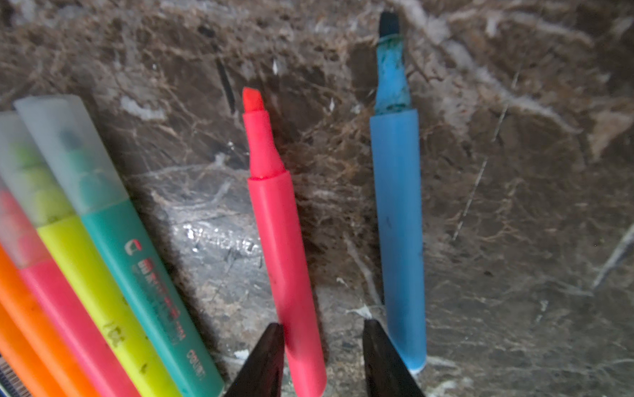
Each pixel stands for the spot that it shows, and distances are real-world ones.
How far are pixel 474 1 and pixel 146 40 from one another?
105 mm

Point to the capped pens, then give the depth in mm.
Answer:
(74, 259), 89 mm

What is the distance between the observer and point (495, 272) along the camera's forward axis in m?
0.098

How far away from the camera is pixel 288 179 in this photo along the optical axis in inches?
3.17

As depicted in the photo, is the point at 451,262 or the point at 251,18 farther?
the point at 451,262

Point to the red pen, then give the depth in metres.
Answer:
(285, 244), 0.083 metres

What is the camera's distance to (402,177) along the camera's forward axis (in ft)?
0.248

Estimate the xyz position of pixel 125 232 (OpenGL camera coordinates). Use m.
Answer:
(-0.070, -0.012, -0.089)

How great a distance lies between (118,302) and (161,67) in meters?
0.085

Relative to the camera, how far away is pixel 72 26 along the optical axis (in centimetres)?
8.0

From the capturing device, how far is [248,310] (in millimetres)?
109

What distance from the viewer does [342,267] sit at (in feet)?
0.330

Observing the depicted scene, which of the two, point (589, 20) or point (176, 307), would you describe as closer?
point (589, 20)

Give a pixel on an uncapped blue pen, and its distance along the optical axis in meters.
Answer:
(399, 226), 0.081 meters

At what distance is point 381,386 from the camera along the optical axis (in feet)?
0.227

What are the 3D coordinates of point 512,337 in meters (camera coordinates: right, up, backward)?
(0.089, -0.059, -0.107)

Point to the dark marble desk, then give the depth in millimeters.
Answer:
(538,244), 94 millimeters

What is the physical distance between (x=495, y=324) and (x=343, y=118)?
0.354ft

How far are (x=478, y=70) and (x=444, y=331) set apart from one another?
3.95 inches

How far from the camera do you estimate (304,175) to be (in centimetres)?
9.0
